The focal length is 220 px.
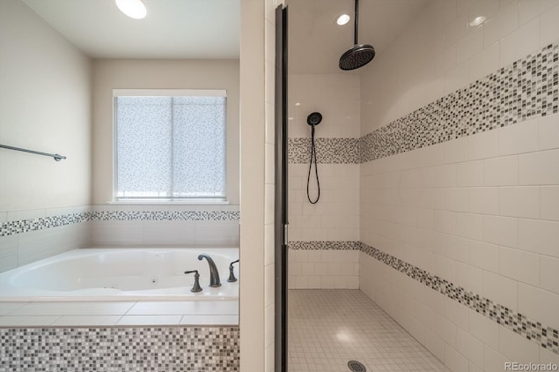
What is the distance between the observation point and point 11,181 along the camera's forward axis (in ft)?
5.40

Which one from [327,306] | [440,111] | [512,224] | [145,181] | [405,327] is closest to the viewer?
[512,224]

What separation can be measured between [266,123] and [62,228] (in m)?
2.40

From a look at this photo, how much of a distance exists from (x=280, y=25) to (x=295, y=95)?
66.6 inches

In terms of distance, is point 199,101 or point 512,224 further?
point 199,101

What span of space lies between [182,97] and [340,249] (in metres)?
2.50

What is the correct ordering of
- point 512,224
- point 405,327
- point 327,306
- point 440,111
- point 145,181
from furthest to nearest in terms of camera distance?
point 145,181, point 327,306, point 405,327, point 440,111, point 512,224

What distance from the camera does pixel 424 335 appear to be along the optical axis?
5.11ft

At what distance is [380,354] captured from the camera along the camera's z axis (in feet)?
4.86

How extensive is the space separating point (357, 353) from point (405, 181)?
131 cm

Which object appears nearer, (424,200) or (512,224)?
(512,224)

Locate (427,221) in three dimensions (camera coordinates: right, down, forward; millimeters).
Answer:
(1049, 252, 1553)

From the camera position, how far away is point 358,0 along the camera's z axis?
1532 mm

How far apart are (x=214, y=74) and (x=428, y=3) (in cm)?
203

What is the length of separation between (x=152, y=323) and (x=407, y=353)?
5.29 feet

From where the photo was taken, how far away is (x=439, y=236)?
145cm

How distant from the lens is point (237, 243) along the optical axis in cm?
247

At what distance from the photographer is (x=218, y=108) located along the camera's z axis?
2.53m

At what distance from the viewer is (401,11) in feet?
5.36

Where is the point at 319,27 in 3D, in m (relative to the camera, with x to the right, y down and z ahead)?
(0.33, -1.30, 1.80)

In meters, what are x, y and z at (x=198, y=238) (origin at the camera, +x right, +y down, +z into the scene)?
(-0.90, 0.58, 2.44)

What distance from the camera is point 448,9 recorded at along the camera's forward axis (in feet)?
4.55

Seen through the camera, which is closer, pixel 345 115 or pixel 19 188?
pixel 19 188
